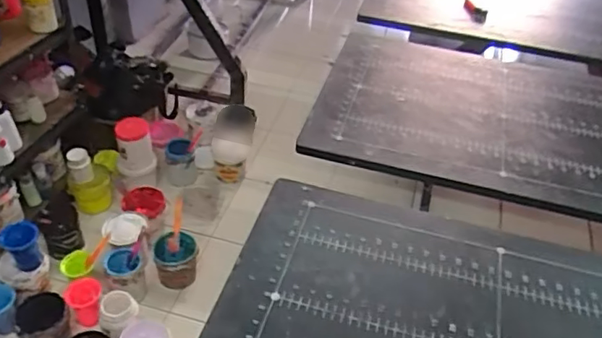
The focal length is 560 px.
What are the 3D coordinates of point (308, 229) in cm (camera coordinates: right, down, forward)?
(1.0, 7.7, 71.8)

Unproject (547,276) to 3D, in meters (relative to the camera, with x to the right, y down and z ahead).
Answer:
(0.292, 0.127, 0.667)

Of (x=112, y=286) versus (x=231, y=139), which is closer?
(x=112, y=286)

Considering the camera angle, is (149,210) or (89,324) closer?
(89,324)

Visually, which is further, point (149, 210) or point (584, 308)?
point (149, 210)

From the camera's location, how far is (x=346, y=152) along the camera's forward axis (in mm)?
849

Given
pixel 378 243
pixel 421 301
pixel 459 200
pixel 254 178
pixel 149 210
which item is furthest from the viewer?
pixel 254 178

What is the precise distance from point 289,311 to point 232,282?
8.2 cm

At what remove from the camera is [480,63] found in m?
0.989

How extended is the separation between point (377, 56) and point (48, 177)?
1.142 metres

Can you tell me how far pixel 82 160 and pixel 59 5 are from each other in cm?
45.2

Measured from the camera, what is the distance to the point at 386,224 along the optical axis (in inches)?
28.59

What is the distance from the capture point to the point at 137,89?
6.387 feet

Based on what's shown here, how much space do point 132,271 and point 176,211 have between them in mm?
250

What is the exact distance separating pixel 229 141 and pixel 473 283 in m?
1.425

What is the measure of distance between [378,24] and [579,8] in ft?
1.325

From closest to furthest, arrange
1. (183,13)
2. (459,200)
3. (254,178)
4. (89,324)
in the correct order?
(459,200), (89,324), (254,178), (183,13)

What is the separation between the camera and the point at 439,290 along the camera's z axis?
648 millimetres

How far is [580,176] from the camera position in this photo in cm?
79.9

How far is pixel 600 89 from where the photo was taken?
0.946m

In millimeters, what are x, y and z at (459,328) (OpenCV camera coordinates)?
(172, 175, 614)

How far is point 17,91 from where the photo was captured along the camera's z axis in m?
1.620

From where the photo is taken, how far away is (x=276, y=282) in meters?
0.656
